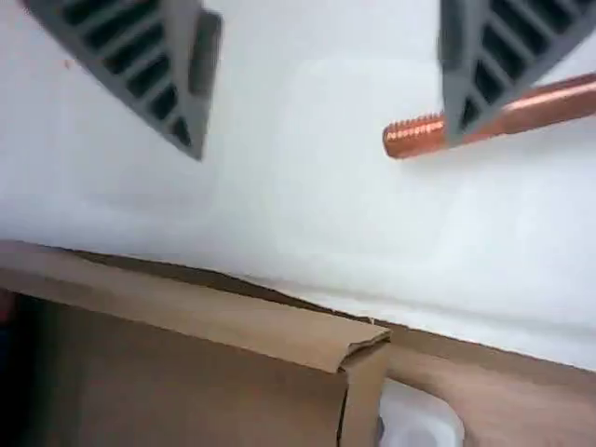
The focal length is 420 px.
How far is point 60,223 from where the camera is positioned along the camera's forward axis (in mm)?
187

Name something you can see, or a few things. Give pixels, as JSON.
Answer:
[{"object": "bolt", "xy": [414, 137]}]
